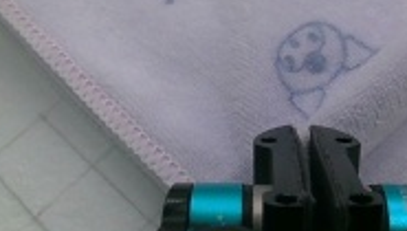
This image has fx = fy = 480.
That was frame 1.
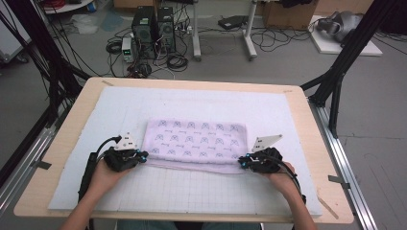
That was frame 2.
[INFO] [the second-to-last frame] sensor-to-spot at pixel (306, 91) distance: 0.127 m.
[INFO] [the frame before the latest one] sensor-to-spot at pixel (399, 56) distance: 0.127 m.
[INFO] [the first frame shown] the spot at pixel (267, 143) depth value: 0.097 m.
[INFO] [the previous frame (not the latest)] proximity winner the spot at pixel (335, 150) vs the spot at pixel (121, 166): The spot at pixel (335, 150).
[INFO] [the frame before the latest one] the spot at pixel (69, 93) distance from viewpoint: 0.140 m.
